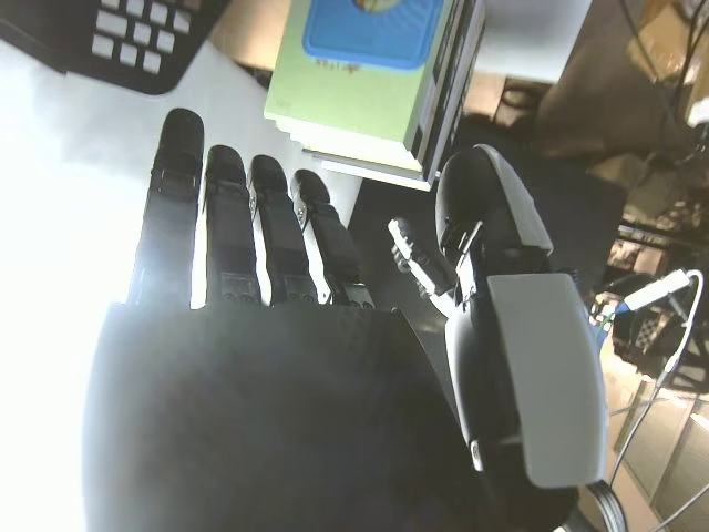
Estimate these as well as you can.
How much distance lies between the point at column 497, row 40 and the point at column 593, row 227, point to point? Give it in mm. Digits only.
573
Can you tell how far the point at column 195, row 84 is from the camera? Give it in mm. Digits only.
363
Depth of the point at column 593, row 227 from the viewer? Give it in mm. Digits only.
846
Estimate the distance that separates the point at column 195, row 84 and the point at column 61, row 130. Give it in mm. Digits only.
149
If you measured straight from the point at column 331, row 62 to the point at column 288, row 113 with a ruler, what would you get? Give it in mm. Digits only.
67
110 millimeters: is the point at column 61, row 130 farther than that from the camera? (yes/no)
yes
